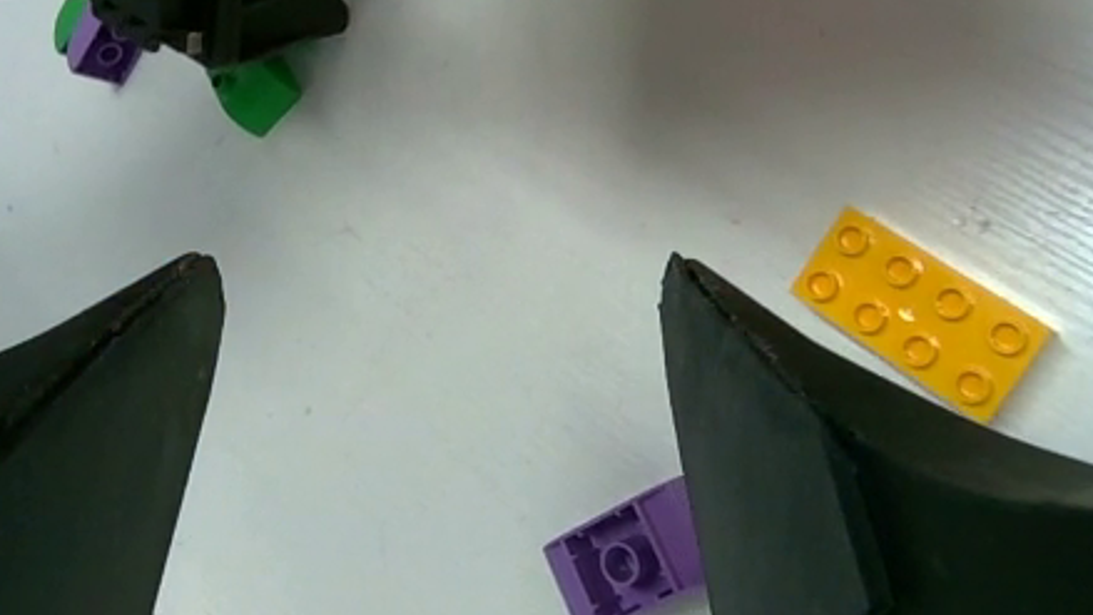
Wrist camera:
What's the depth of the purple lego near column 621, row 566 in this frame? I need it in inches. Measured from the camera, the purple lego near column 621, row 566 is 12.3 in away.
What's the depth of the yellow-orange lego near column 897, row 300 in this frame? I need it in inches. Measured from the camera, the yellow-orange lego near column 897, row 300 is 10.9 in away.
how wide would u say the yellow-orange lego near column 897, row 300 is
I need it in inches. From the image, the width of the yellow-orange lego near column 897, row 300 is estimated at 1.2 in.
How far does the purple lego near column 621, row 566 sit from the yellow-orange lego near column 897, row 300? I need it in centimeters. The 3D distance between the yellow-orange lego near column 897, row 300 and the purple lego near column 621, row 566 comes to 12.2 cm.
